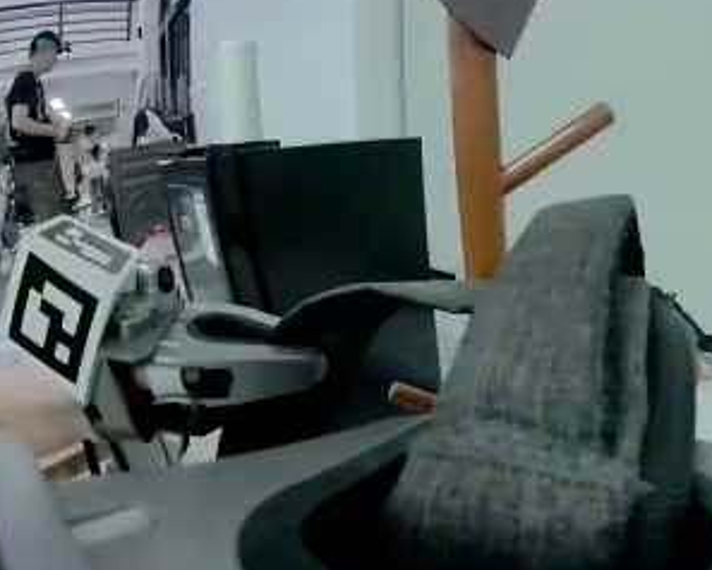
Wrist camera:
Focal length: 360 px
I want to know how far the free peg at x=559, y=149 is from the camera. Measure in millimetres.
The free peg at x=559, y=149 has a depth from the camera of 197 millimetres.

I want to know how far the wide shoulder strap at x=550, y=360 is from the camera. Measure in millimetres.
From the viewpoint of this photo, the wide shoulder strap at x=550, y=360 is 68 millimetres away.

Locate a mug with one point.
I can't tell, because I don't see any mug.

